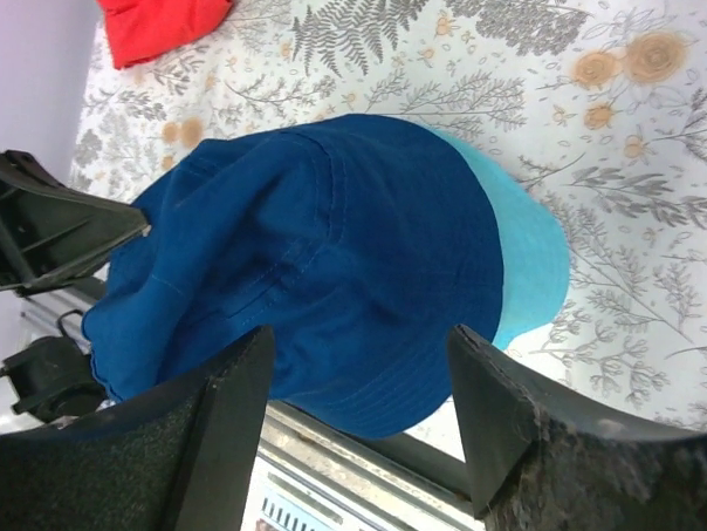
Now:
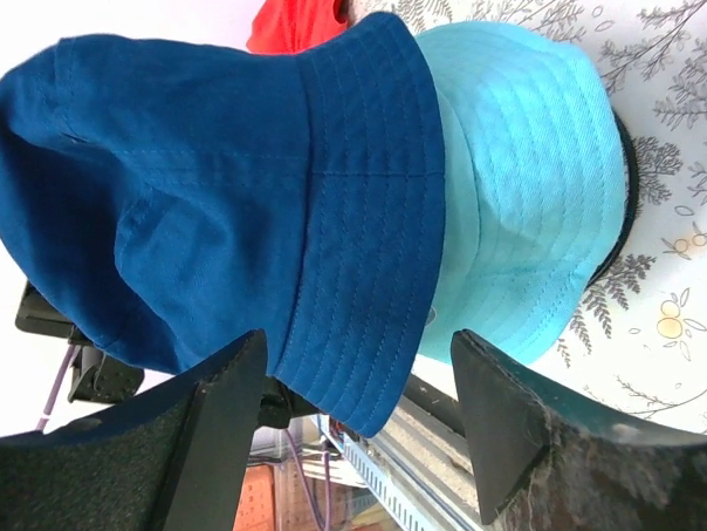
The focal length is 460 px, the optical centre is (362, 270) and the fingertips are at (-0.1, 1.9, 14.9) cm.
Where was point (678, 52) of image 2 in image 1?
[536, 192]
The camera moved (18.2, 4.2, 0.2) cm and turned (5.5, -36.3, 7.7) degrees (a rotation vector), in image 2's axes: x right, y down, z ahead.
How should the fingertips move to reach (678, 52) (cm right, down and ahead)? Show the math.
Match in image 1: (536, 192)
Lens distortion: small
With the camera's turn undone = (536, 192) rotated by (-5.5, 36.3, -7.7) degrees = (1034, 135)
Shift in x = 1034 - 678 = 356 px
Pixels from centre = 1034 - 362 = 672 px
Depth = (focal length * move right - pixels from centre * move ahead) / shift = (460 * 18.2 - 672 * 0.2) / 356 = (8372 - 134.4) / 356 = 8237.6 / 356 = 23.1 cm
Right of the camera ~ 16.1 cm
Down from the camera ~ -11.1 cm
From the fingertips = (right, down, depth) - fingertips = (16.1, -11.1, 23.1) - (-0.1, 1.9, 14.9) = (16.2, -13.0, 8.2) cm
Between the fingers? no
